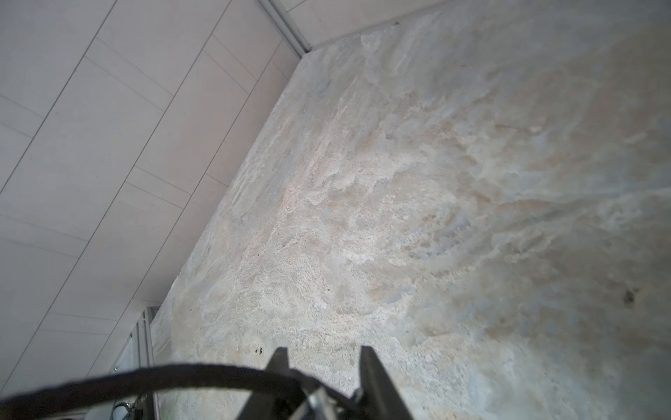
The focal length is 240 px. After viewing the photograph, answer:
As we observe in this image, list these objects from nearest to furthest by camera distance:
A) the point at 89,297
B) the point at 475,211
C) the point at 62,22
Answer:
the point at 475,211 < the point at 62,22 < the point at 89,297

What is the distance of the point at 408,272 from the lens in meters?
0.22

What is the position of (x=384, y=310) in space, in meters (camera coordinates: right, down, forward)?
(0.057, 0.074, 0.220)

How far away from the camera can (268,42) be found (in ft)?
1.88

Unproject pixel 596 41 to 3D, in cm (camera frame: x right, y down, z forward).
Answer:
(22.3, -14.1, 19.3)

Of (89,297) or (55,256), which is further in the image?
(89,297)

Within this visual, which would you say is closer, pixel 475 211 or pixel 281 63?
pixel 475 211

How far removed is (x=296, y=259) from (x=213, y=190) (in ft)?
1.29

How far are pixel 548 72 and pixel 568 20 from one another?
0.172ft

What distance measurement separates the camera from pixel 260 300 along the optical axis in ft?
1.10

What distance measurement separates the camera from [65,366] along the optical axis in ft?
1.75

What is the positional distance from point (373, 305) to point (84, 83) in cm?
60.1

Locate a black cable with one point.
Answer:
[163, 375]

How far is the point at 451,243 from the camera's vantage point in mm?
205

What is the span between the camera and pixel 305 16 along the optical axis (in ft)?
1.74

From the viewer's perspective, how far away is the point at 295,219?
0.35 meters

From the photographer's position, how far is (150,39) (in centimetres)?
45.5

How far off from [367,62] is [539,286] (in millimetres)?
379
